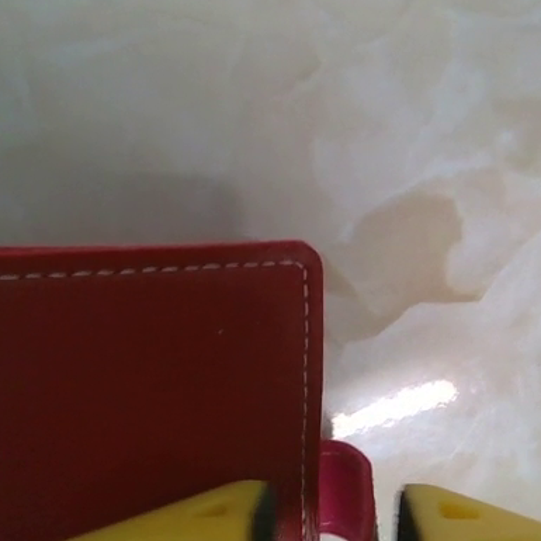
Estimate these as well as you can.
- Let me know the depth of the wallet at (79, 389). I need it in centimeters.
- About 8.3 cm.
- Gripper-to-wallet at (79, 389) alignment offset, please. I need it in centimeters.
- Move the gripper 3.9 cm left and 2.4 cm up.
